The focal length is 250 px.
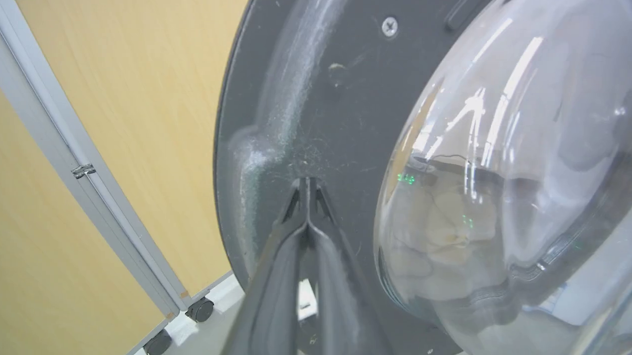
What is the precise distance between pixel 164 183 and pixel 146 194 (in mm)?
42

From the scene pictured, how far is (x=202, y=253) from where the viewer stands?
0.658 m

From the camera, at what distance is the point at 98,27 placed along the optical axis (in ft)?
1.318

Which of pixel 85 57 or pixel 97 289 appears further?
pixel 97 289

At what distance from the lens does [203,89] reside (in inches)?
21.37

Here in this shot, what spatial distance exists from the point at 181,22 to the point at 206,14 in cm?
5.5

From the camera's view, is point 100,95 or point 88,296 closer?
point 100,95

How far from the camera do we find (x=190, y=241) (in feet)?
2.061

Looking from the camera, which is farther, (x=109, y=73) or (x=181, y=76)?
(x=181, y=76)

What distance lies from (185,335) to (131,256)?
308mm

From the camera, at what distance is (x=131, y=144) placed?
48.9 centimetres

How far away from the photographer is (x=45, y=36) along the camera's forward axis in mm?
363

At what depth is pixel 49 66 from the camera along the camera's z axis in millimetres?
378

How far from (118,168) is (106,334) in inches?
16.05

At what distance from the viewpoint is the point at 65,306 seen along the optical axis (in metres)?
0.481

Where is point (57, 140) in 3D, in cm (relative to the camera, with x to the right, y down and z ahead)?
(-46.9, -6.7, 41.2)

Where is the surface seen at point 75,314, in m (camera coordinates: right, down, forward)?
(-0.521, 0.299, 0.497)

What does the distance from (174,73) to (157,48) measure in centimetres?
5.4

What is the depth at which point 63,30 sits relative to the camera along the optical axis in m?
0.375

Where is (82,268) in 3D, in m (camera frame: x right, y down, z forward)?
(-0.489, 0.191, 0.487)

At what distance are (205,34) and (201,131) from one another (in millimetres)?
212
